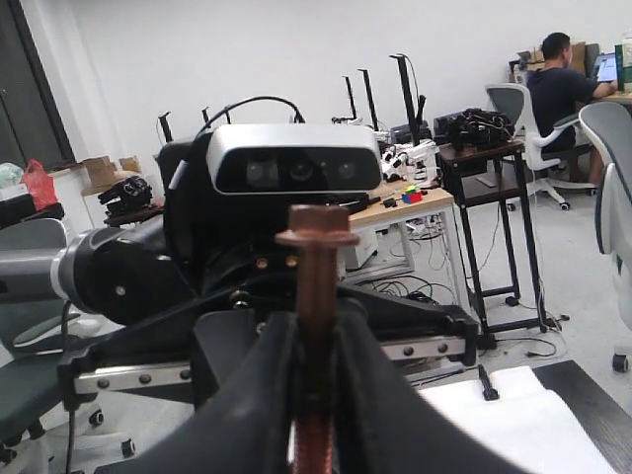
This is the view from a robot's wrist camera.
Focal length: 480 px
Camera-to-point at (285, 20) range?
Answer: Roughly 4.68m
In this image, is the point at (186, 206) over 0.1m away from the camera? True or false?
Answer: True
How far off is the point at (64, 261) from the point at (15, 310)?
Answer: Roughly 1.95m
